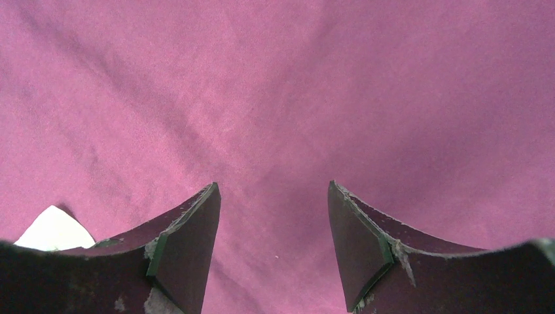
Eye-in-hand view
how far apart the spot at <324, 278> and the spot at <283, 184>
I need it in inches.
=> ~3.0 inches
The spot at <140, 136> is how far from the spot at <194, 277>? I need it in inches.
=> ~5.0 inches
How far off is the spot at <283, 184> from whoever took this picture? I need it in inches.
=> ~7.7 inches
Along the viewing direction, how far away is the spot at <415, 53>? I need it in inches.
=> ~7.0 inches
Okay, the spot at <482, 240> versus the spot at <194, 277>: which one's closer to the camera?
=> the spot at <194, 277>
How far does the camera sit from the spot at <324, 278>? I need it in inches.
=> ~8.1 inches
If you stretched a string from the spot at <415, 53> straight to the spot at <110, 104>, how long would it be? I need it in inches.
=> ~8.0 inches
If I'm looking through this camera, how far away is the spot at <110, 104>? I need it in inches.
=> ~7.5 inches
